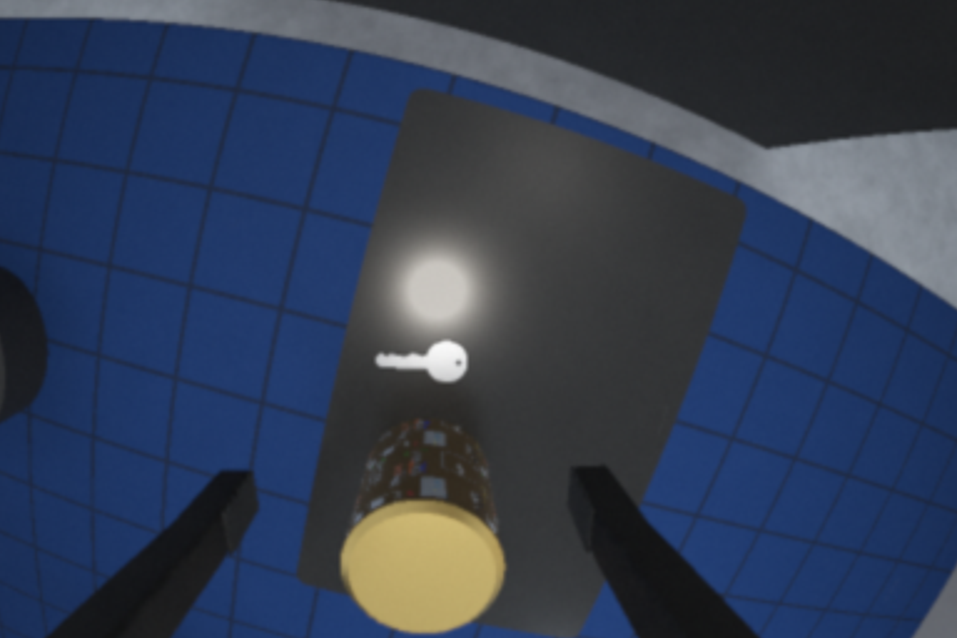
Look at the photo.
hand lateral shift for the roll of tape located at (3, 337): left: 25.8 centimeters
wrist-cam fingertip alignment to the can: right: 0.1 centimeters, down: 5.9 centimeters
which closer to hand, the key or pixel (277, 459): the key
pixel (310, 53) lateral displacement relative to the gripper: left: 6.5 centimeters
camera-to-can distance: 24.2 centimeters
Gripper-view vertical move to the roll of tape: up
